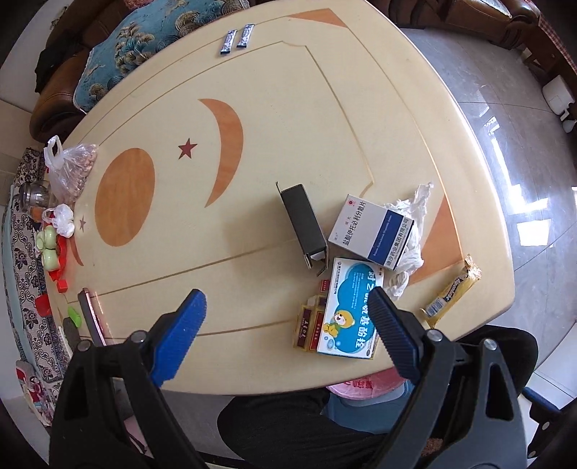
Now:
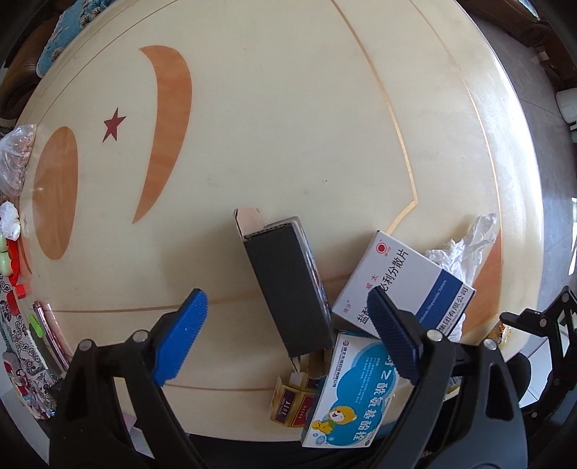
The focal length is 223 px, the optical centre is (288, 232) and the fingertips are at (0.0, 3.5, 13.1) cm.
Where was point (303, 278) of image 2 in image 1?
[309, 210]
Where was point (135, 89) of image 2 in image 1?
[201, 127]
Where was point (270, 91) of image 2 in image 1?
[287, 130]
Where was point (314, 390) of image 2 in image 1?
[324, 306]
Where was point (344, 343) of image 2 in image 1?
[338, 263]
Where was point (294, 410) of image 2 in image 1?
[311, 329]
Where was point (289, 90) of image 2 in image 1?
[298, 129]
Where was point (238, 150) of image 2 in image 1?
[272, 162]
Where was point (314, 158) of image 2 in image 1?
[314, 165]
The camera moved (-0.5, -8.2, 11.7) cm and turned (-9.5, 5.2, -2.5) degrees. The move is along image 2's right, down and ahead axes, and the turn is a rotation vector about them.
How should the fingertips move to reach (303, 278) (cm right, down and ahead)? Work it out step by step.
In image 1: (309, 210)
Lens distortion: small
Corrected for the turn = (309, 210) rotated by (9.5, -5.2, 2.5) degrees = (291, 172)
Shift in y = 172 − 278 = -106 px
Pixels from centre = 172 − 232 = -60 px
Depth = (focal length × move down − pixels from centre × move ahead) ÷ shift = (223 × (-8.2) − (-60) × 11.7) ÷ (-106) = (-1828.6 − (-702)) ÷ (-106) = -1126.6 ÷ (-106) = 10.6 cm
Right of the camera = (x − centre x) × depth ÷ focal length = (303 − 288) × 10.6 ÷ 223 = 0.7 cm
Down from the camera = (y − centre y) × depth ÷ focal length = (278 − 232) × 10.6 ÷ 223 = 2.2 cm
Offset = (right, down, depth) − fingertips = (0.7, 2.2, 10.6) − (0.0, 3.5, 13.1) = (0.7, -1.3, -2.5) cm
Would the fingertips close on that exact spot? maybe
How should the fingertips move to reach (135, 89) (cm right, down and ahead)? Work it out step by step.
In image 1: (201, 127)
Lens distortion: too large to triangulate
Estimated depth ≈ 14.6 cm
Right of the camera ≈ -15.3 cm
Down from the camera ≈ -14.2 cm
Offset = (right, down, depth) − fingertips = (-15.3, -14.2, 14.6) − (0.0, 3.5, 13.1) = (-15.3, -17.7, 1.5) cm
Would the fingertips close on that exact spot? no
